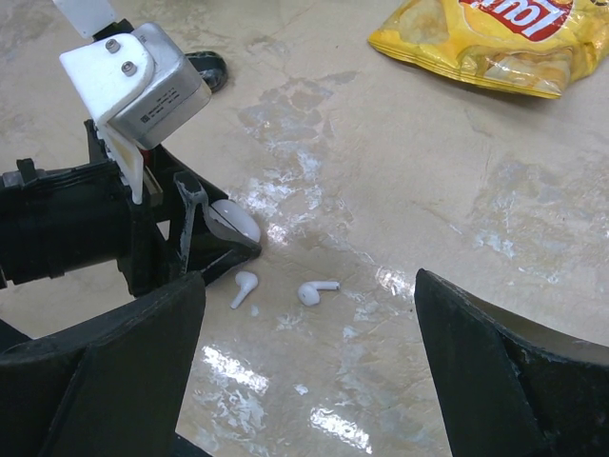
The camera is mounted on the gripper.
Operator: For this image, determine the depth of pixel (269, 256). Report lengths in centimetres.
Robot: Approximately 30.7 cm.
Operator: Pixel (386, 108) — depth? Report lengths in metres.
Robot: Approximately 0.324 m.
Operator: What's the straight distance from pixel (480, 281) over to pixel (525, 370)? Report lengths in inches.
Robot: Approximately 8.4 in.
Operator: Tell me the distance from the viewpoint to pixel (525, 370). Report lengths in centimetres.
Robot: Approximately 7.1 cm.
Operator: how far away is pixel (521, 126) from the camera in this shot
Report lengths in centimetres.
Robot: Approximately 29.4 cm.
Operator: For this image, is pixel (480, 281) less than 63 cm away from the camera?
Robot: Yep.
